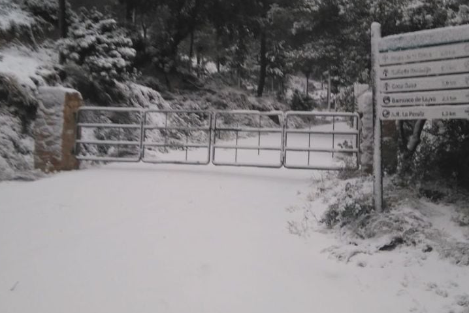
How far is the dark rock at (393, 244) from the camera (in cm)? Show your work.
Endpoints: (379, 251), (401, 237)
Physical size: about 26.8 cm
Size in the image = sqrt((401 - 379)^2 + (251 - 237)^2) = 26 px
Focal length: about 380 px
Distance from the camera = focal length * physical size / size in the image = 380 * 26.8 / 26 = 391.7 cm
